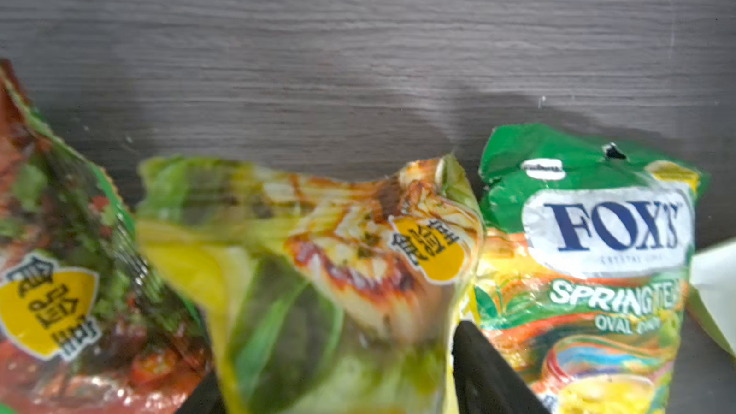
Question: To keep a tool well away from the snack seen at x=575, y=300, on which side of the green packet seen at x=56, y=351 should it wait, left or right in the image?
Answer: left

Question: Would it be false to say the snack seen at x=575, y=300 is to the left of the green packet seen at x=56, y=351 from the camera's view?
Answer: yes

